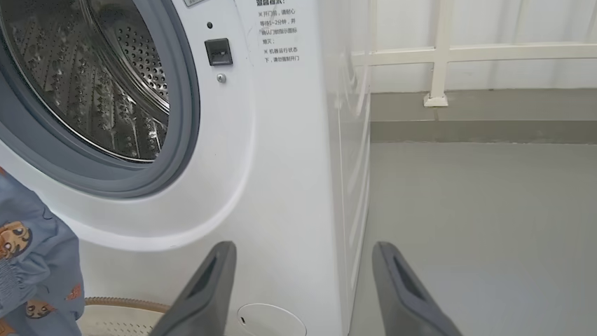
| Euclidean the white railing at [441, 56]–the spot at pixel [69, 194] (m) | 0.937 |
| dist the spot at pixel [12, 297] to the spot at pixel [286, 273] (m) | 0.262 |
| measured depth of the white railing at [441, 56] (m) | 0.974 |
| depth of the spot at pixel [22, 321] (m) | 0.316 |
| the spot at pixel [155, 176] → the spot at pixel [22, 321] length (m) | 0.193 |
